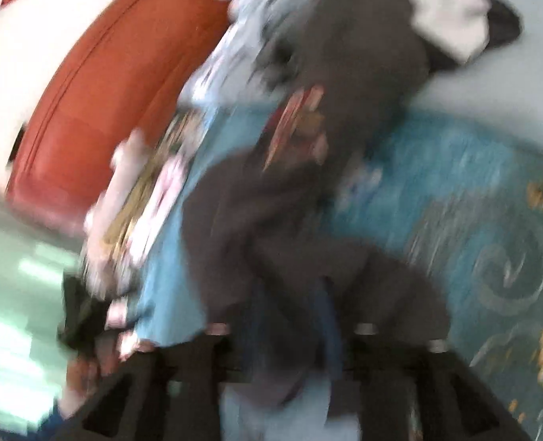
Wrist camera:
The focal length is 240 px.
Operator: Need depth of the spot at pixel (162, 151) from the camera. [centimeters] Just the number.
Robot: 78.5
Operator: Estimate how far from the lens the red headboard at (103, 79) is. [centimeters] Just the number.
Robot: 68.2
Operator: what is distance of the spot at pixel (427, 171) to the camera
[centimeters] Just the number.
Robot: 19.2
Operator: Depth reading at the spot at pixel (185, 143) in centimeters? Just the number.
Robot: 65.5
